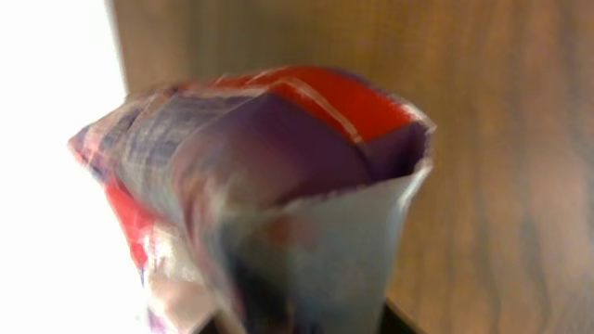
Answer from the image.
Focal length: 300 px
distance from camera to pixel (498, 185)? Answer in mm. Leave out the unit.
148
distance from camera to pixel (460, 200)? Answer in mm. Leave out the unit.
160
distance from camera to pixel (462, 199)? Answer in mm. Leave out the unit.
159
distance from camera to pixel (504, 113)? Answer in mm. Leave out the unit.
138
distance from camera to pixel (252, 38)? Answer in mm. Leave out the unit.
192
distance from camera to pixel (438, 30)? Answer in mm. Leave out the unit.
140
